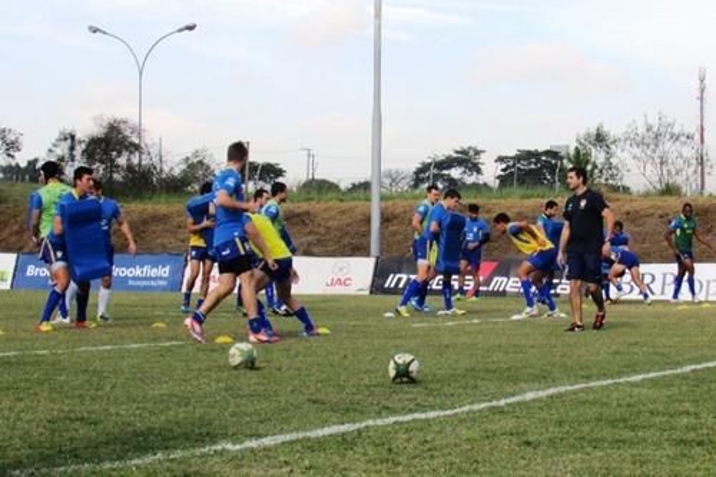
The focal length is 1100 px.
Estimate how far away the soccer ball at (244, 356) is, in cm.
854.7
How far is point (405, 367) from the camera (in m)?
7.70
